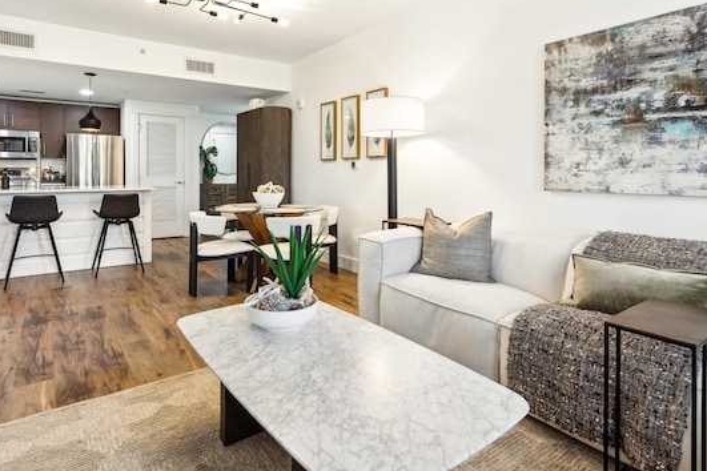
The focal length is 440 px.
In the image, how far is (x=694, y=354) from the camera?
52.4 inches

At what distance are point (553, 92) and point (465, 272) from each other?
1315 millimetres

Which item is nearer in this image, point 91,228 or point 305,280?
point 305,280

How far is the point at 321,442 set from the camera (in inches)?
41.8

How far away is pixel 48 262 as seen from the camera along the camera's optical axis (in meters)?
4.59

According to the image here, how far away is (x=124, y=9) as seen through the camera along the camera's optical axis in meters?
3.95

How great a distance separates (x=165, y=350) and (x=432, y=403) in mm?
2020

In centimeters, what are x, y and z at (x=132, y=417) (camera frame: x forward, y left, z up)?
(195, 99, -81)

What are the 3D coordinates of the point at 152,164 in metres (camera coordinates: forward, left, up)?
(7.15, 3.31, 1.17)

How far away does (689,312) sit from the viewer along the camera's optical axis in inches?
63.5

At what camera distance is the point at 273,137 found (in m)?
5.90

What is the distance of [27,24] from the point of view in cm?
418

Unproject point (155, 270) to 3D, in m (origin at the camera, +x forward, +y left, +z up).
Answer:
(4.87, 2.22, -0.39)

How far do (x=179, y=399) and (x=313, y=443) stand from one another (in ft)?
4.35

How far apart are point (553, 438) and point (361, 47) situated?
13.3 ft

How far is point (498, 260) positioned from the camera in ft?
9.22

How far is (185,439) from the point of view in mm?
1798

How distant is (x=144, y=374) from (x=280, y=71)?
4660mm

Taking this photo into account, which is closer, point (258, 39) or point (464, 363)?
point (464, 363)

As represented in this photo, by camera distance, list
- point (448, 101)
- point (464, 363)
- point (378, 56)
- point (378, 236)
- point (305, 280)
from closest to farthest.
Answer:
point (305, 280), point (464, 363), point (378, 236), point (448, 101), point (378, 56)

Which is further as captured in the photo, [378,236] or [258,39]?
[258,39]

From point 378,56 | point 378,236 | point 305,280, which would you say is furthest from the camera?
point 378,56

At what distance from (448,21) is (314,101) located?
2203mm
